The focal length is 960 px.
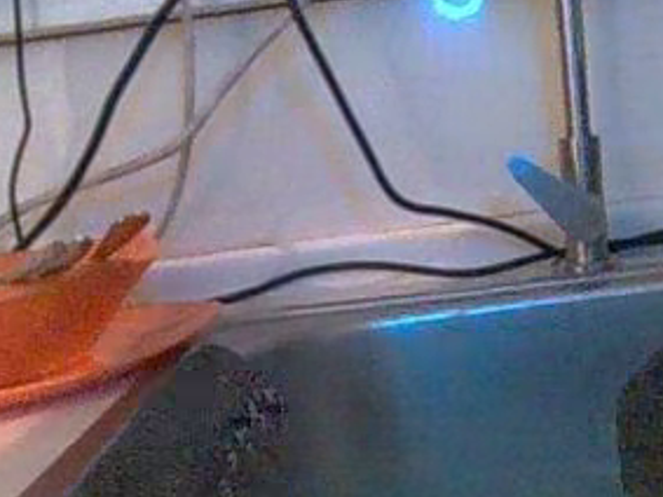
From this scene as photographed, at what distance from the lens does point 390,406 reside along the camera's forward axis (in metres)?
0.597

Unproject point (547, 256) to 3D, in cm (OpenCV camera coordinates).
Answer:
(15.2, 0.7, 66.9)

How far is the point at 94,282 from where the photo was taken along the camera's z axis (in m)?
0.506

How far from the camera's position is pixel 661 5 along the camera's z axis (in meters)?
0.661

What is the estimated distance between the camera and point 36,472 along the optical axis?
1.260 ft

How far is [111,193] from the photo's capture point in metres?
0.686

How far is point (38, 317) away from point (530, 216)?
1.137 ft

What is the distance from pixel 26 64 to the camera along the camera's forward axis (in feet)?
2.228

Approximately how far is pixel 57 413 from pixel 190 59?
281 millimetres

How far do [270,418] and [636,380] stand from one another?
0.040 metres

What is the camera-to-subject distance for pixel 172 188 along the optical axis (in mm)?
684

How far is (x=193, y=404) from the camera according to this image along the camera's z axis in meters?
0.091

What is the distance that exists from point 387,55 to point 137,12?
0.172m

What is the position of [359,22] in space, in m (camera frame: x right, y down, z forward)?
(0.020, -0.154, 0.673)

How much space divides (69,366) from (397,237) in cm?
26.4

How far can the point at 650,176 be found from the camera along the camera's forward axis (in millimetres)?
685

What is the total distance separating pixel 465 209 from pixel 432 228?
0.029m

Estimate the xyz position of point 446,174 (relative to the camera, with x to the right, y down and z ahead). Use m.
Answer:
(0.082, -0.052, 0.687)
